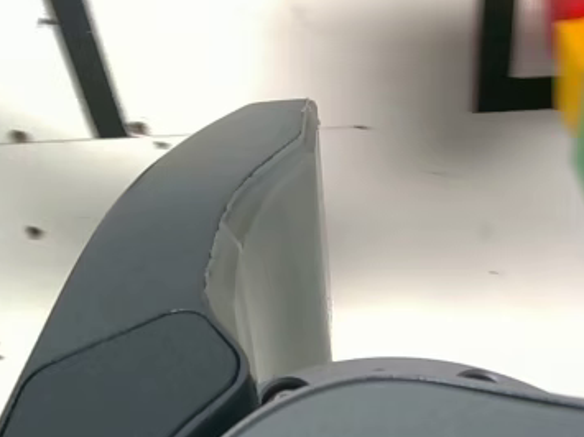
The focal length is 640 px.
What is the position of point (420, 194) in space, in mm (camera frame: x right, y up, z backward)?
(67, 13, -336)

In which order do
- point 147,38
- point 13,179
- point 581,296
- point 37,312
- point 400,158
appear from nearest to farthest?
point 147,38 < point 400,158 < point 13,179 < point 581,296 < point 37,312

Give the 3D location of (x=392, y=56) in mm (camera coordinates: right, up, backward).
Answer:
(46, 74, -286)

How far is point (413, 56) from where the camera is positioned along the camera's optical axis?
0.935ft

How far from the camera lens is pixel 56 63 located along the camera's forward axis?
301mm

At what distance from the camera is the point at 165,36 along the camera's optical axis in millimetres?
288

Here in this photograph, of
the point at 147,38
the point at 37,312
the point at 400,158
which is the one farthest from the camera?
the point at 37,312

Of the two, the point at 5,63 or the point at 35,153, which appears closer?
the point at 5,63

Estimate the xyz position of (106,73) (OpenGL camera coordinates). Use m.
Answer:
(-0.088, 0.069, -0.303)

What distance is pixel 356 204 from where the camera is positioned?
34.4 cm

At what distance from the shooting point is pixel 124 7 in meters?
0.28

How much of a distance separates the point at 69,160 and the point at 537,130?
23.8 centimetres

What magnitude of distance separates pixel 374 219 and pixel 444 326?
0.322 ft

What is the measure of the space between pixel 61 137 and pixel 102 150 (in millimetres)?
21

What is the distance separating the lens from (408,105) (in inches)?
11.89

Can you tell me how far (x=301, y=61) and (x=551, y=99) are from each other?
4.66 inches

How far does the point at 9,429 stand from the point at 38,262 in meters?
0.35

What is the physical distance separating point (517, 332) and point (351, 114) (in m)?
0.19

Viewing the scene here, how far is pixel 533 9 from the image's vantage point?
266mm

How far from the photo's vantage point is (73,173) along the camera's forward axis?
1.131 ft

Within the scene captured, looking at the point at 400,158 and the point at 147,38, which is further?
the point at 400,158

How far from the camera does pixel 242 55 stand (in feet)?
0.95

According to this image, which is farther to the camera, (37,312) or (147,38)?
(37,312)
